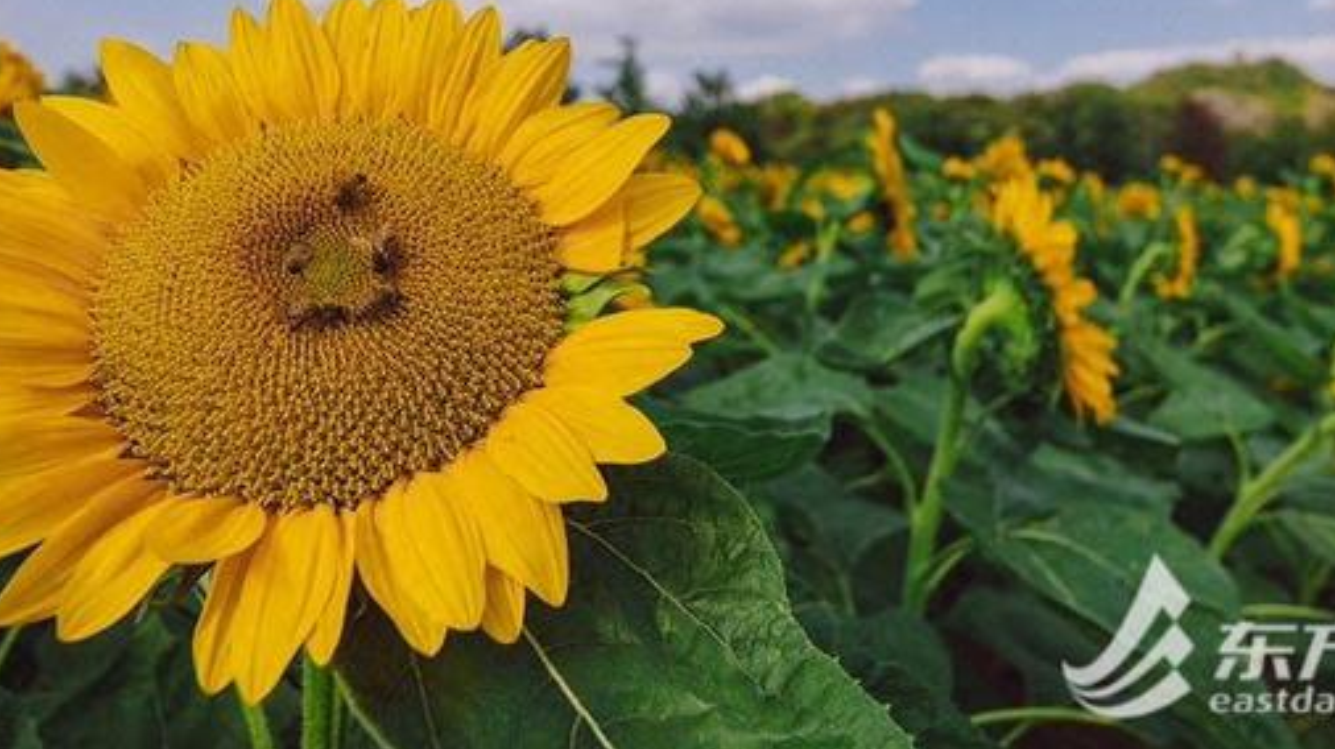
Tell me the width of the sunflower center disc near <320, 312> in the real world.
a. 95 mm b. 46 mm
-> a
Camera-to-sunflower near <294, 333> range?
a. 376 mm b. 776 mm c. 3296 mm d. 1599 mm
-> a
